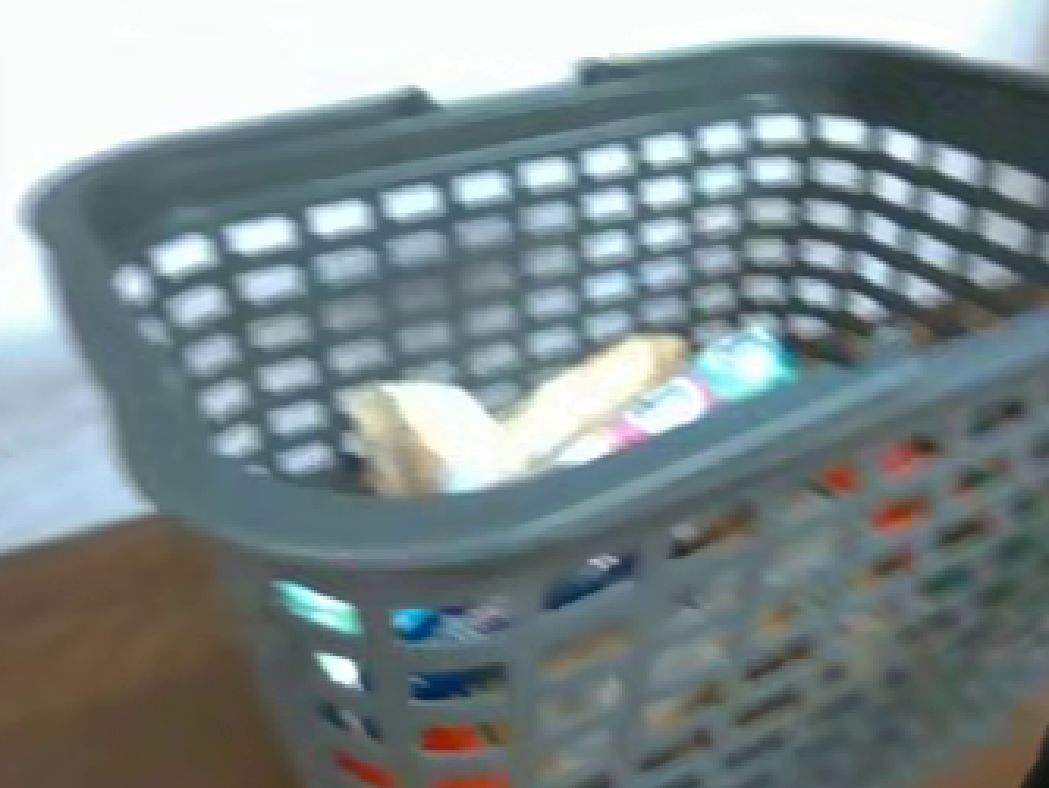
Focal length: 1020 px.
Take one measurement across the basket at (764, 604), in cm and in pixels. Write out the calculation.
Actual span: about 36.3 cm
Edges: (620, 63), (972, 740)
Span in pixels = sqrt((972 - 620)^2 + (740 - 63)^2) = 763 px
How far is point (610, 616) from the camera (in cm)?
25.3
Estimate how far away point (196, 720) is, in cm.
51.7
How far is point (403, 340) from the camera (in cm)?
49.8
